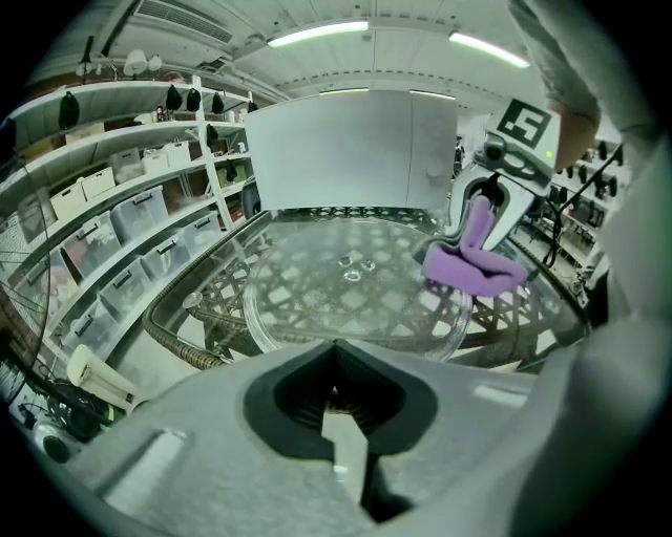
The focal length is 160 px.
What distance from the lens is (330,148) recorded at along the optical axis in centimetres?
28.2

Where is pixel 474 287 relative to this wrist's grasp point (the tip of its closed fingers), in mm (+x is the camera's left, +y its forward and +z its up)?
(-143, 27, 28)

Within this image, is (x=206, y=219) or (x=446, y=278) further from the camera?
(x=206, y=219)

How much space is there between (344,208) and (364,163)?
0.116 metres

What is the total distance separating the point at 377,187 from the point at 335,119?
0.540 ft

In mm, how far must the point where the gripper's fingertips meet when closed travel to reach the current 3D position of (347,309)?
43

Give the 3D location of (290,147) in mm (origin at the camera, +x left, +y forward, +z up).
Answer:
(95, 292, 256)

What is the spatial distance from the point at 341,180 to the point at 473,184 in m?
0.246

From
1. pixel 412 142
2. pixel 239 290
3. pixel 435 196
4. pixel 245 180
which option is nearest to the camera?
pixel 239 290

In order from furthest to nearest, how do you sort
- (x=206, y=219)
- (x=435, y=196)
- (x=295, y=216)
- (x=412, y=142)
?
(x=206, y=219)
(x=295, y=216)
(x=435, y=196)
(x=412, y=142)

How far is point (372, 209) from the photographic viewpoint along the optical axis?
1.181 feet

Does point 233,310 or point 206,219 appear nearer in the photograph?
point 233,310

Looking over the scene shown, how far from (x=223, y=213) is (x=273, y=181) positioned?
5.475ft

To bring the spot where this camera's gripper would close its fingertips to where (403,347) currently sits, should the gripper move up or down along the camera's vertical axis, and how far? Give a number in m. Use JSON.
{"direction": "down", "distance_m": 0.021}

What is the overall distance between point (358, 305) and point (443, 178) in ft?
1.045

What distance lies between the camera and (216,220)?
4.634ft

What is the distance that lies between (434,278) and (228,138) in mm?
3072

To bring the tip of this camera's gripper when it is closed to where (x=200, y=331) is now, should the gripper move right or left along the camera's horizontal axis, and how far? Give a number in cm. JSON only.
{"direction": "left", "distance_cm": 15.9}

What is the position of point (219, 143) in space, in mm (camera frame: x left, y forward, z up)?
(1698, 1698, 1814)

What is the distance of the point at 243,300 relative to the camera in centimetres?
16.9

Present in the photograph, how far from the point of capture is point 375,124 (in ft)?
0.785

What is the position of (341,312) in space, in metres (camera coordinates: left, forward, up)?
(-0.008, 0.151, -0.047)

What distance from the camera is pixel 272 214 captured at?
396 millimetres

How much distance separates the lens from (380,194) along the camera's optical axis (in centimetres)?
31.7

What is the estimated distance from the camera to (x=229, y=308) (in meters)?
0.163

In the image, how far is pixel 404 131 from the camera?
23.5 centimetres

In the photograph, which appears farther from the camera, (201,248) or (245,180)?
(245,180)
